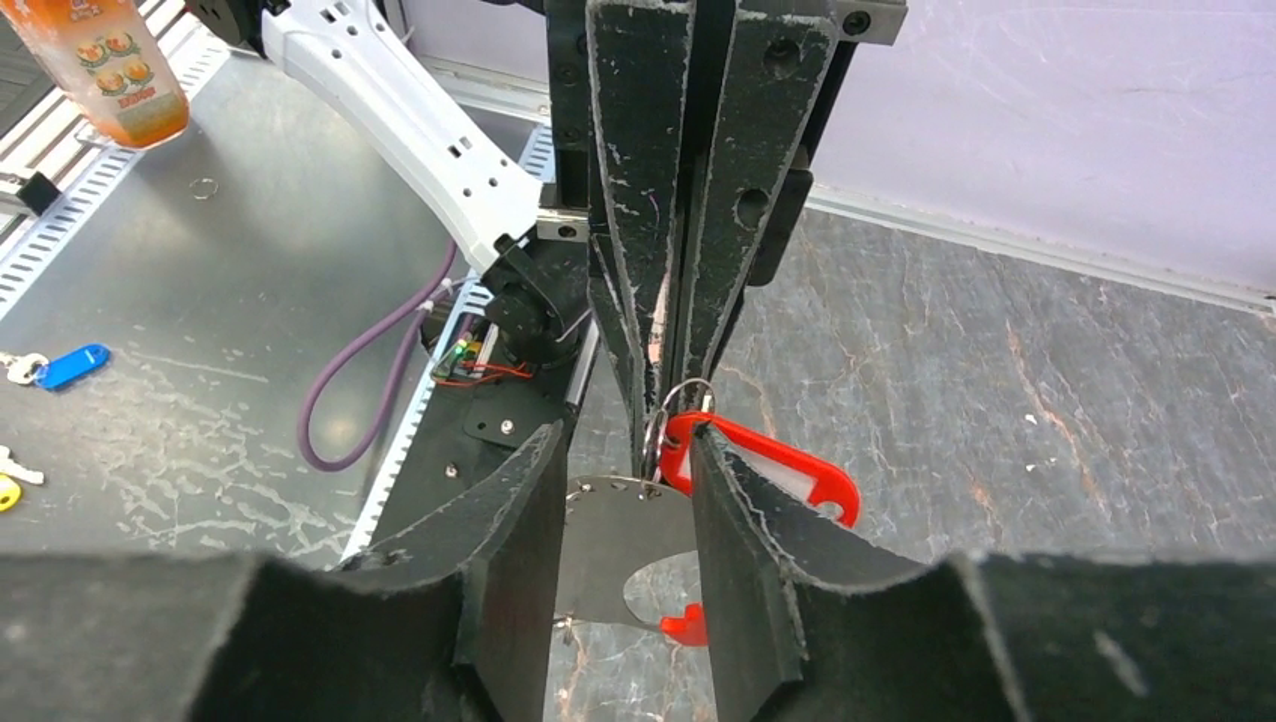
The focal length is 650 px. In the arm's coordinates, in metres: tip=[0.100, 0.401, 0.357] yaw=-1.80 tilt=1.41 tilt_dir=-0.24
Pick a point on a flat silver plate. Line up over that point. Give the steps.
Flat silver plate: pixel (619, 549)
Spot straight below the gripper: (577, 635)
Gap right in the image ≈ 0.003 m
Gap up in the image ≈ -0.013 m (as if seen from straight overhead; perspective puts the point's pixel above the landing spot)
Image right, in the arm's axes = (cos(yaw), sin(yaw)) = (cos(-1.80), sin(-1.80)) = (-0.227, -0.974)
Image up, in the arm's axes = (-sin(yaw), cos(yaw)) = (0.974, -0.227)
Move = gap right · image right + gap up · image up = 0.003 · (-0.227, -0.974) + (-0.013) · (0.974, -0.227) = (-0.013, 0.000) m
Goal = tip + move = (0.100, 0.401) + (-0.013, 0.000) = (0.087, 0.401) m
Distance to move = √((-0.013)² + 0.000²) = 0.013 m
Lined up before the move (within 0.02 m)? 0.013 < 0.02, so yes
